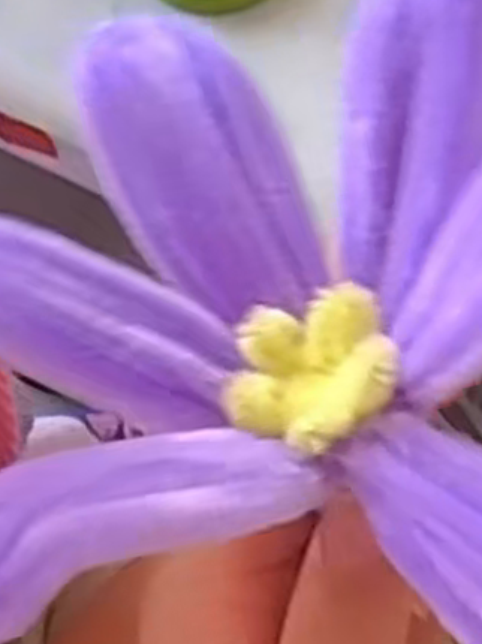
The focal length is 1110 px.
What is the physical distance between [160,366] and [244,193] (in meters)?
0.033

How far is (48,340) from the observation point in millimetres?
162

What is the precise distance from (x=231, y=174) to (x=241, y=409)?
39 millimetres

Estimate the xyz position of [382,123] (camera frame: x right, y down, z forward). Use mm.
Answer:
(22, -30, 172)

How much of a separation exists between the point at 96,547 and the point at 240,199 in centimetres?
8.0

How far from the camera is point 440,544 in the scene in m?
0.151

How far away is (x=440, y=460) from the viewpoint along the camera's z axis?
0.514ft

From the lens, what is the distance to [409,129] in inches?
6.72

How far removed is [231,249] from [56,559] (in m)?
0.079

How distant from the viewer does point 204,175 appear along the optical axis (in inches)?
7.16

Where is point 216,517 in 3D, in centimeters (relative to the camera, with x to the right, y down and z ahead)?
(-0.3, 2.3, 13.0)

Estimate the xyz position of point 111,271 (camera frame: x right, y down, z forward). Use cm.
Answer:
(-1.9, -0.7, 17.4)

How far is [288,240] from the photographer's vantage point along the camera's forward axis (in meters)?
0.183

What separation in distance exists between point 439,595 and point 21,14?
0.371m

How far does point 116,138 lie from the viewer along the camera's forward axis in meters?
0.186

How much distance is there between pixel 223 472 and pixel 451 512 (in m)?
0.034

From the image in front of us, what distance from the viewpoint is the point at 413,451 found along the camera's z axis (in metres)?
0.159

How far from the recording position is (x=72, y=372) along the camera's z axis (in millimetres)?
163
